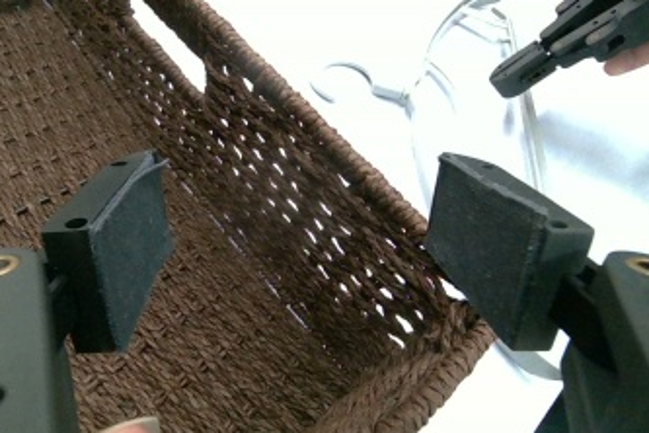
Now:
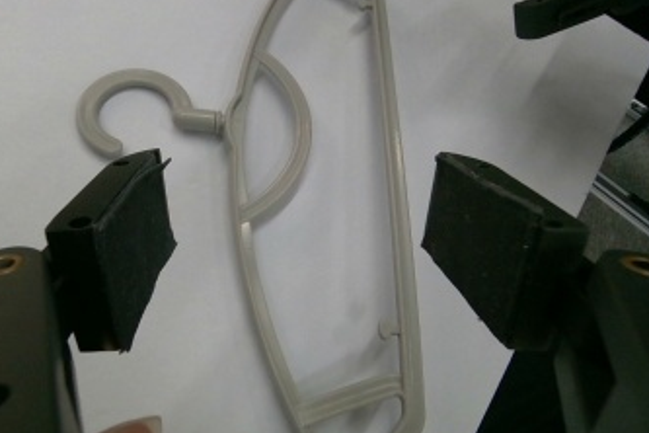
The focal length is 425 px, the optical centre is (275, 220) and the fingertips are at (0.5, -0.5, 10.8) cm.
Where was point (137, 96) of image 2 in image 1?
[349, 71]
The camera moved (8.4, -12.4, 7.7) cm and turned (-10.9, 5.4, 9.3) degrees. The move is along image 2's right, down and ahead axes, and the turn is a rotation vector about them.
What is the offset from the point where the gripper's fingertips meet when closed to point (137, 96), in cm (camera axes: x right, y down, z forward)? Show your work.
Same point in image 1: (349, 71)
Lens distortion: small
With the camera's turn undone = (349, 71) rotated by (10.9, -5.4, -9.3) degrees = (279, -33)
Shift in x = 279 − 137 = 142 px
Pixels from centre = 279 − 275 = 4 px
Depth = (focal length × move right − pixels from centre × move ahead) ÷ shift = (425 × 8.4 − 4 × 7.7) ÷ 142 = (3570 − 30.8) ÷ 142 = 3539.2 ÷ 142 = 24.9 cm
Right of the camera = (x − centre x) × depth ÷ focal length = (137 − 275) × 24.9 ÷ 425 = -8.1 cm
Down from the camera = (y − centre y) × depth ÷ focal length = (96 − 220) × 24.9 ÷ 425 = -7.3 cm
Offset = (right, down, depth) − fingertips = (-8.1, -7.3, 24.9) − (0.5, -0.5, 10.8) = (-8.6, -6.8, 14.1) cm
Is that point where the fingertips would close? no
